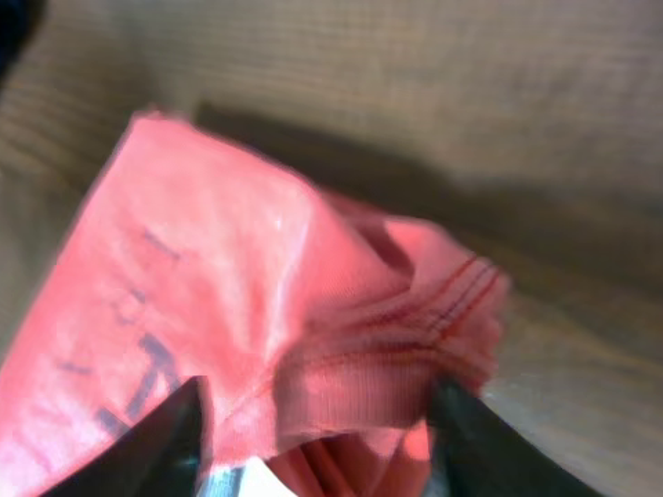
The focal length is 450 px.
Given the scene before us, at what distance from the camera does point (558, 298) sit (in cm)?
15.9

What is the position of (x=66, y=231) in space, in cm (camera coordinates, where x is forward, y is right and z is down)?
(26.1, -15.8, -1.0)

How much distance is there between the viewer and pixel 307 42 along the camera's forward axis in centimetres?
22.0

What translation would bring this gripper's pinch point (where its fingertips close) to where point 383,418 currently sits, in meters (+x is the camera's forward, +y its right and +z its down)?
(0.005, 0.015, 0.003)

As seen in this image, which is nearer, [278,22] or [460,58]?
[460,58]

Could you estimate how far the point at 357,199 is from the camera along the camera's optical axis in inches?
7.66

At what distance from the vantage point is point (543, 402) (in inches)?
6.09

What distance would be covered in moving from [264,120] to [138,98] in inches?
3.63

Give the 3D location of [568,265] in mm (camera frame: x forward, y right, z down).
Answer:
(160, 83, 6)

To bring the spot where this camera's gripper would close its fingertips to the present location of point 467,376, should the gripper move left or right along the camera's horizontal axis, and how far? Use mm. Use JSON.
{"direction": "right", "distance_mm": 34}

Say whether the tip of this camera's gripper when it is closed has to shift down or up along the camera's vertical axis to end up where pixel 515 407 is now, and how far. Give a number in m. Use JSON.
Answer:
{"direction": "down", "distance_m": 0.021}

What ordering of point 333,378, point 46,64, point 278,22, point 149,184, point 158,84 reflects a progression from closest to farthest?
1. point 333,378
2. point 149,184
3. point 278,22
4. point 158,84
5. point 46,64

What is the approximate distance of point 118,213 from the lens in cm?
18.4

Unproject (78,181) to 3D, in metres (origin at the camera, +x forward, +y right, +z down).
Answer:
(0.266, -0.154, -0.041)

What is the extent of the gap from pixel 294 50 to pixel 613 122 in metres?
0.144

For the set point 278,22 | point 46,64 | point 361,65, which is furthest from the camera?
point 46,64

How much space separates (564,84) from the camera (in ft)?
0.563

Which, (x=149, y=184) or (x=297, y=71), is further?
(x=297, y=71)

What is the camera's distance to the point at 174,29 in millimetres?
258

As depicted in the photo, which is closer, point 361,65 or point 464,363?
point 464,363

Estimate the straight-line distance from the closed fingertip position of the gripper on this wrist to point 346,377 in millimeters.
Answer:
10

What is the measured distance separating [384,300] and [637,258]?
9.9cm

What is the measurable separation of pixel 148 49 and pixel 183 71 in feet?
0.118

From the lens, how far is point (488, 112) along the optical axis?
18.0 centimetres

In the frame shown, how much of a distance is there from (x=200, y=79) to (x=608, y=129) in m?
0.196

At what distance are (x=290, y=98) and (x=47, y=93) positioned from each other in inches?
7.51

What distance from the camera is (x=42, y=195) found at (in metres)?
0.277
